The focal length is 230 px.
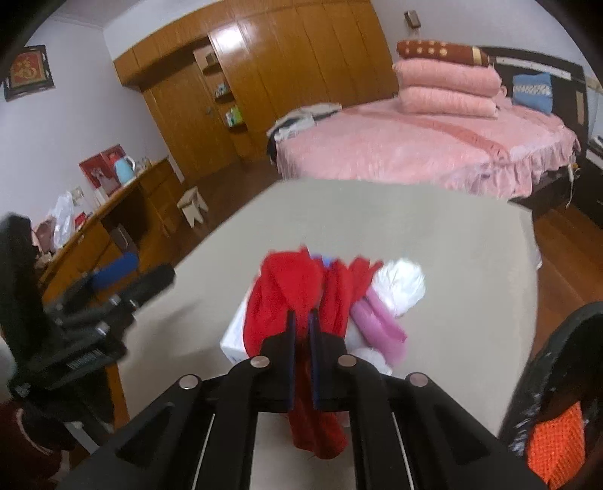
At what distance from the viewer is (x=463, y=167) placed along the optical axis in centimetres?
53.8

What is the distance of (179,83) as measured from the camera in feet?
7.861

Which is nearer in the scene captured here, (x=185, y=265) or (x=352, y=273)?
(x=352, y=273)

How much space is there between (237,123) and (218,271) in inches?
120.17

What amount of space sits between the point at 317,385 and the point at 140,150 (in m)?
3.513

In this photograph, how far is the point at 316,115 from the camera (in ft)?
4.994

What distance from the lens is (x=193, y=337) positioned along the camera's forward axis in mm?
277

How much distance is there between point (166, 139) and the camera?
2881 millimetres

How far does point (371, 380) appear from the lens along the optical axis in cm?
6.8

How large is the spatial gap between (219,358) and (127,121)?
3518mm

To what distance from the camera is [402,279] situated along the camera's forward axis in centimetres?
20.2

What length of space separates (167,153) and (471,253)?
3.990m

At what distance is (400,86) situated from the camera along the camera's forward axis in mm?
1023

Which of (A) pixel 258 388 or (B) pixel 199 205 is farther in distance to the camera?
(B) pixel 199 205

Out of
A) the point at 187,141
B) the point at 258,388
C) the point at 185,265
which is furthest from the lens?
the point at 187,141

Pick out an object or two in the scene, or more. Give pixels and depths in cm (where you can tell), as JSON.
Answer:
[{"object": "white wad", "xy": [401, 282], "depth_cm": 20.1}, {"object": "red cloth", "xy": [286, 286], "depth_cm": 15.8}, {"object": "dark bin", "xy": [557, 395]}]

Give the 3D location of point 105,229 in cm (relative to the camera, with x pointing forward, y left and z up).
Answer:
(104.5, 121.5, 17.6)

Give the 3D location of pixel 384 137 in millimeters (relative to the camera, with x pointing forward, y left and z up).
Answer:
(790, -327, 477)
